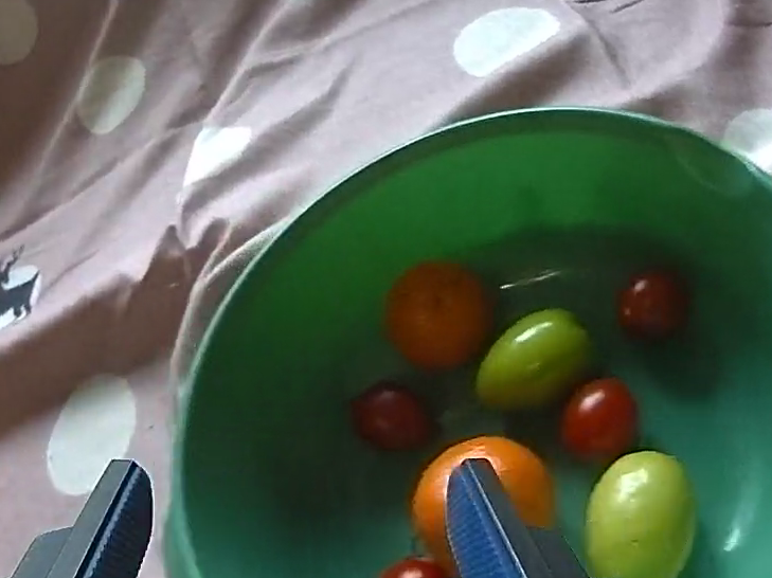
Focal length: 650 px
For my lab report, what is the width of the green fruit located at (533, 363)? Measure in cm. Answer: 4.4 centimeters
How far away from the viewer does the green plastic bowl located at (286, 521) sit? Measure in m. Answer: 0.227 meters
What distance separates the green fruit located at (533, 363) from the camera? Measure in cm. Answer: 21.7 centimeters
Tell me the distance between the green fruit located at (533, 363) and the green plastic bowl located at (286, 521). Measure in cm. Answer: 10.4 centimeters
